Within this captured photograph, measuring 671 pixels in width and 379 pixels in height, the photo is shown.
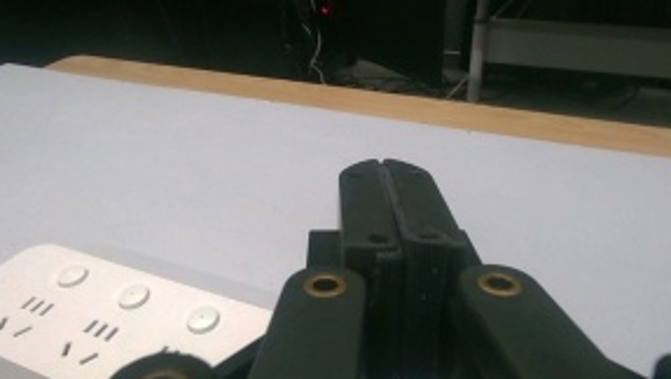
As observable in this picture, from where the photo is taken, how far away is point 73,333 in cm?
23.7

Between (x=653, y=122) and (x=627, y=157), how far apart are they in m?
1.864

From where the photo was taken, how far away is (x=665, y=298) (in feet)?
0.943

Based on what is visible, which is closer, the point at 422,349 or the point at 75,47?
the point at 422,349

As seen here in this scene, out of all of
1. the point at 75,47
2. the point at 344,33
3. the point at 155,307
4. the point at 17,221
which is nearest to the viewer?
the point at 155,307

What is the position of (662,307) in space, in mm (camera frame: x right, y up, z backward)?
(178, -64, -281)

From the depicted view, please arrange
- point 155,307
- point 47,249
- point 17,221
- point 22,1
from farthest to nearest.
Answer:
point 22,1, point 17,221, point 47,249, point 155,307

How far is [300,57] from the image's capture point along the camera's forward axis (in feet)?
6.860

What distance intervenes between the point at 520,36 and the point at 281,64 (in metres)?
0.864

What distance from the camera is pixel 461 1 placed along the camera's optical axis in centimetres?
208.0

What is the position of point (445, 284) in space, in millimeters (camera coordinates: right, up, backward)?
(17, -14, -78)

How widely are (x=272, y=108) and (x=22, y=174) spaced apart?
231 millimetres

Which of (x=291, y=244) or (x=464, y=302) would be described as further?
(x=291, y=244)

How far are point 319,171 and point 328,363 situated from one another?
1.151 feet

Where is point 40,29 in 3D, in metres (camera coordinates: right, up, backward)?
(-0.721, 0.392, -1.204)

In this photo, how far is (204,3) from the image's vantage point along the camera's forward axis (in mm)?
1767

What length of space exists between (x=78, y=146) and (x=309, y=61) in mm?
1768

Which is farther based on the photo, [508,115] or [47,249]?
[508,115]

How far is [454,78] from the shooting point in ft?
7.280

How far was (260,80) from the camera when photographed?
0.633m

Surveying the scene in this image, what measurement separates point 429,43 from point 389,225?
2133mm

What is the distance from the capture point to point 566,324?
63 millimetres

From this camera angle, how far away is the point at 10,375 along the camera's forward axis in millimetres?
231
